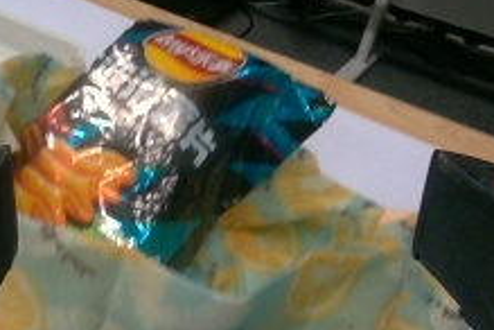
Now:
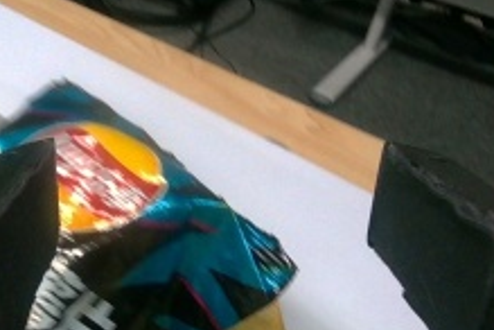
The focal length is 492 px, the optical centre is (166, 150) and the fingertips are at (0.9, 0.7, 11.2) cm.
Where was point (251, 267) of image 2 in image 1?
[304, 110]
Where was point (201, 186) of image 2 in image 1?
[268, 62]
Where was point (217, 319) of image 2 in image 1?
[281, 152]
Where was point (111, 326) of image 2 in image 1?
[213, 146]
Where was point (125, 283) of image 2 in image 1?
[221, 120]
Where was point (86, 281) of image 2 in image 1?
[200, 110]
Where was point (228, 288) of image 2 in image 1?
[288, 128]
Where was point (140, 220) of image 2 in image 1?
[233, 76]
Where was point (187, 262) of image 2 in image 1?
[258, 117]
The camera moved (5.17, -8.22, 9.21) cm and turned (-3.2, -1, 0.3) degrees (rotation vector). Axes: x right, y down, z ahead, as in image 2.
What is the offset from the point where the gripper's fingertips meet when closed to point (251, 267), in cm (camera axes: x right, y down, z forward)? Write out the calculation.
In image 1: (304, 110)
Lens distortion: small
With the camera's turn undone = (304, 110) rotated by (3.2, 1, -0.3) degrees = (314, 81)
Disparity in y = 81 - 267 = -186 px
Pixels from centre = 81 - 150 = -69 px
Depth = (focal length × move down - pixels from centre × move ahead) / disparity = (492 × (-8.22) - (-69) × 9.21) / (-186) = (-4044.24 - (-635.49)) / (-186) = -3408.75 / (-186) = 18.3 cm
Right of the camera = (x - centre x) × depth / focal length = (251 - 166) × 18.3 / 492 = 3.2 cm
Down from the camera = (y - centre y) × depth / focal length = (267 - 150) × 18.3 / 492 = 4.4 cm
Offset = (right, down, depth) - fingertips = (3.2, 4.4, 18.3) - (0.9, 0.7, 11.2) = (2.3, 3.7, 7.1) cm
Would closing now pinch that exact spot? no
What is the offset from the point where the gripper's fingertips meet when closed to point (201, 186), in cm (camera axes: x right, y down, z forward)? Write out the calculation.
In image 1: (268, 62)
Lens distortion: small
With the camera's turn undone = (268, 62) rotated by (3.2, 1, -0.3) degrees = (278, 32)
Disparity in y = 32 - 186 = -154 px
Pixels from centre = 32 - 150 = -118 px
Depth = (focal length × move down - pixels from centre × move ahead) / disparity = (492 × (-8.22) - (-118) × 9.21) / (-154) = (-4044.24 - (-1086.78)) / (-154) = -2957.46 / (-154) = 19.2 cm
Right of the camera = (x - centre x) × depth / focal length = (201 - 166) × 19.2 / 492 = 1.4 cm
Down from the camera = (y - centre y) × depth / focal length = (186 - 150) × 19.2 / 492 = 1.4 cm
Offset = (right, down, depth) - fingertips = (1.4, 1.4, 19.2) - (0.9, 0.7, 11.2) = (0.5, 0.7, 8.0) cm
Would closing now pinch that exact spot? no
